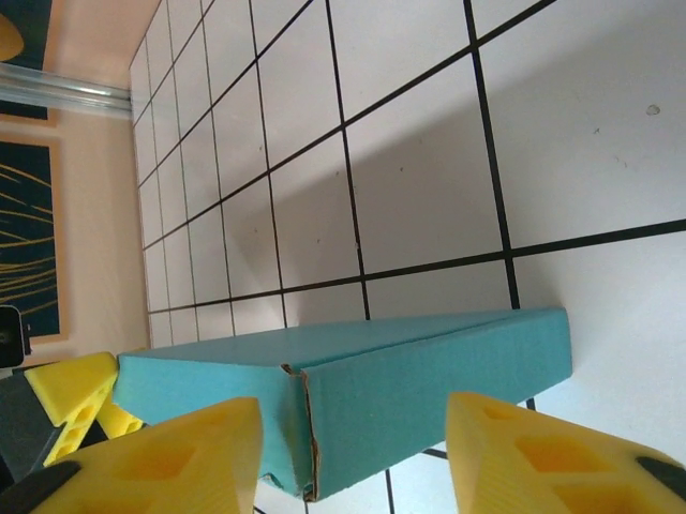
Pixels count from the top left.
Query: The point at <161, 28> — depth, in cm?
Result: 55.4 centimeters
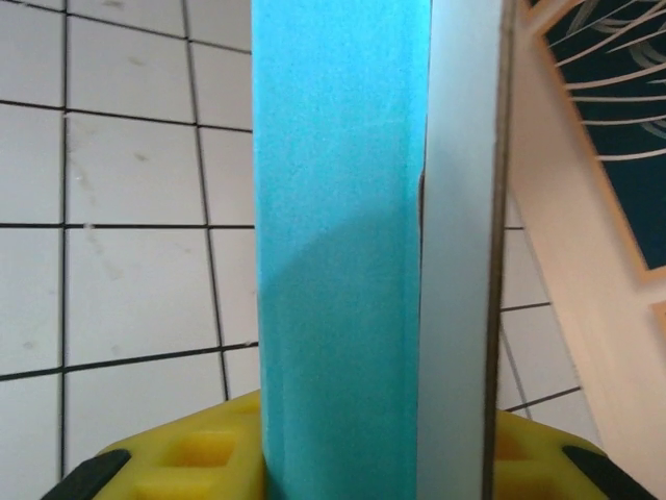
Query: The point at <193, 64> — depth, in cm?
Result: 39.0 centimeters
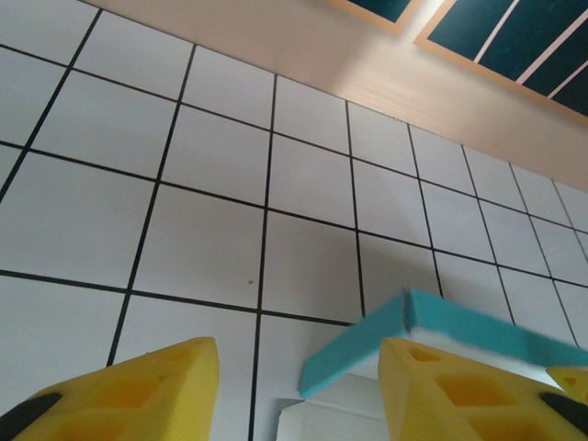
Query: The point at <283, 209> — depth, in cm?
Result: 35.3 centimeters
